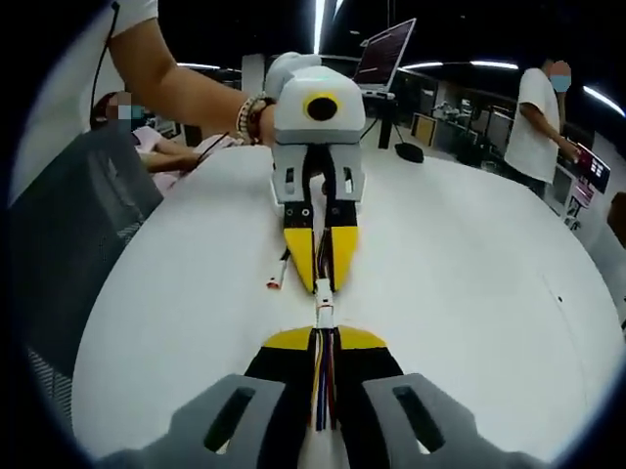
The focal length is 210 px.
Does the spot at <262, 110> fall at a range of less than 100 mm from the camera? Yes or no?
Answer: No
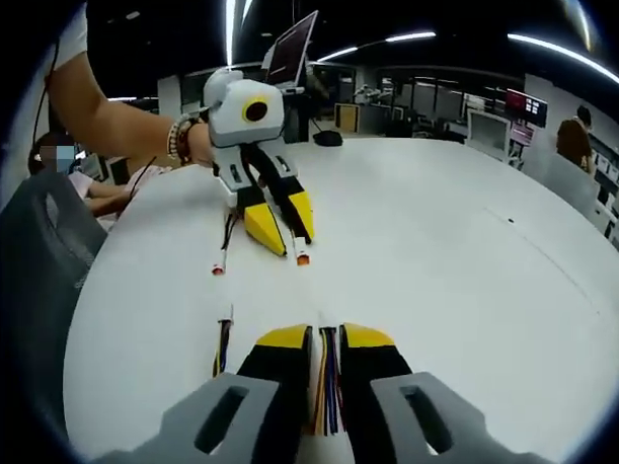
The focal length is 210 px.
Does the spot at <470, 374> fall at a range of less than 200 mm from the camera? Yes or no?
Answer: Yes
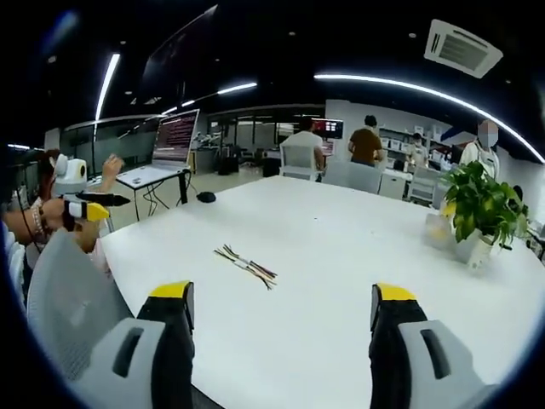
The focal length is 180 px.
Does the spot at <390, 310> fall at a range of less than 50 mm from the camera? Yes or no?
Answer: No
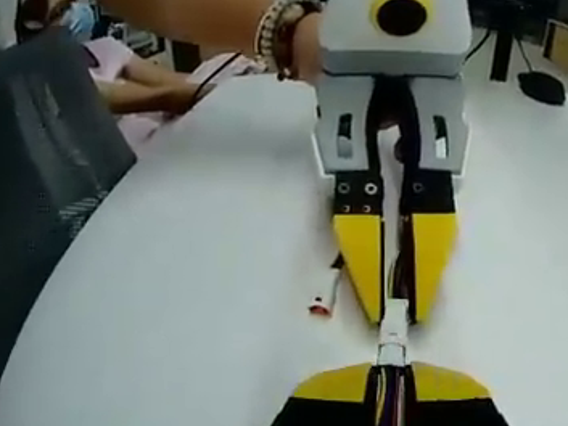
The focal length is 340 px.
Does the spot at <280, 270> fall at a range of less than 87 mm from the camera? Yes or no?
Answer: No
